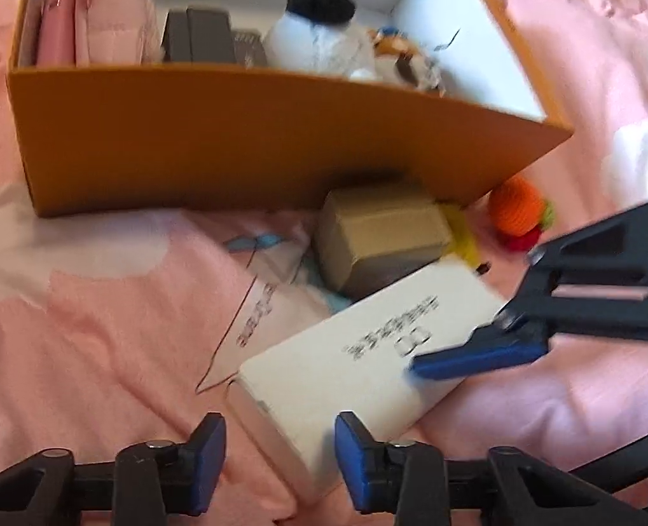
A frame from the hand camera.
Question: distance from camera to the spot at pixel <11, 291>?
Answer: Close to 16.8 cm.

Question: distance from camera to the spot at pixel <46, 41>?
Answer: Close to 17.2 cm.

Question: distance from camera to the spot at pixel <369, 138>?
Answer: Close to 22.7 cm.

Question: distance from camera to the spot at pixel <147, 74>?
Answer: Close to 15.1 cm.

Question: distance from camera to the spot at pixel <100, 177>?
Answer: Close to 19.8 cm.

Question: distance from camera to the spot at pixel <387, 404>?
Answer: Close to 18.5 cm.

